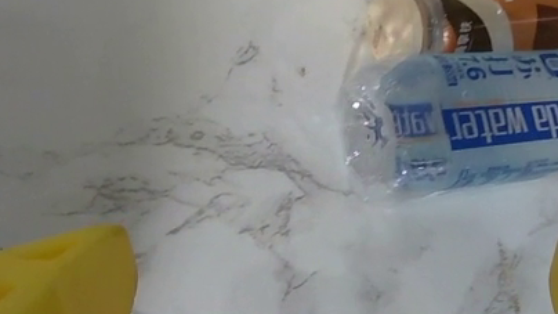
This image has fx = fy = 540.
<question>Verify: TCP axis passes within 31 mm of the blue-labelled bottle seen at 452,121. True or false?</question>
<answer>False</answer>
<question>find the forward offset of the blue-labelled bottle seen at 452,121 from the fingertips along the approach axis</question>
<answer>Estimated 107 mm.</answer>
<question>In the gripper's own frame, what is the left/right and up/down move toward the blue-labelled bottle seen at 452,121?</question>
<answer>Move the gripper 41 mm right and 41 mm down.</answer>
